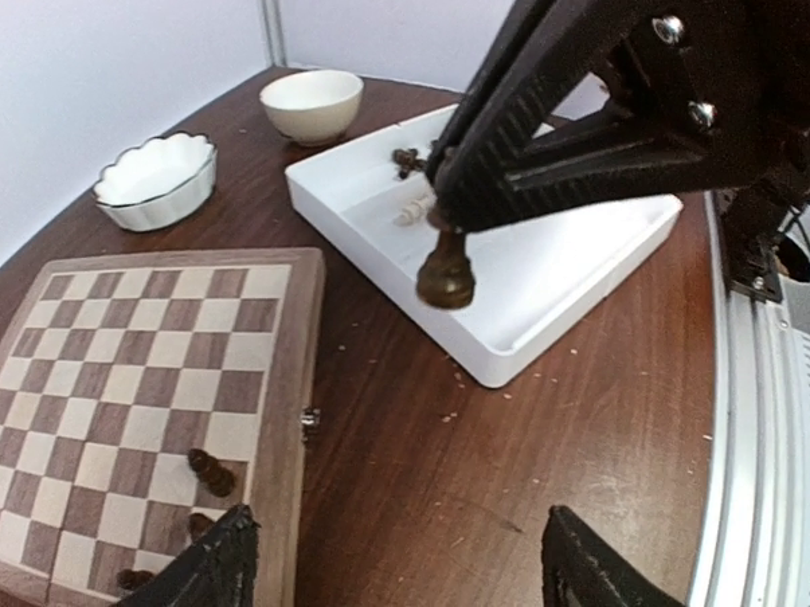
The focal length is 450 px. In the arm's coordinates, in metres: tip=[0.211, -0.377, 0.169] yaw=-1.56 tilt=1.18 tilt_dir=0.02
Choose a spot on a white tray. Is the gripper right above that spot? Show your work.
White tray: at (543, 270)
Going straight down, the gripper lands at: (405, 597)
Gap right in the image ≈ 0.114 m
Gap up in the image ≈ 0.238 m
Image right, in the arm's axes = (cos(yaw), sin(yaw)) = (cos(-1.56), sin(-1.56)) = (0.011, -1.000)
Image up, in the arm's axes = (-sin(yaw), cos(yaw)) = (1.000, 0.011)
Move = gap right × image right + gap up × image up = 0.114 × (0.011, -1.000) + 0.238 × (1.000, 0.011) = (0.239, -0.111) m
Goal = tip + move = (0.211, -0.377) + (0.239, -0.111) = (0.450, -0.488) m
Length of the move = √(0.239² + (-0.111)²) = 0.264 m
Lined up (within 0.02 m)? 0.264 ≥ 0.02, so no
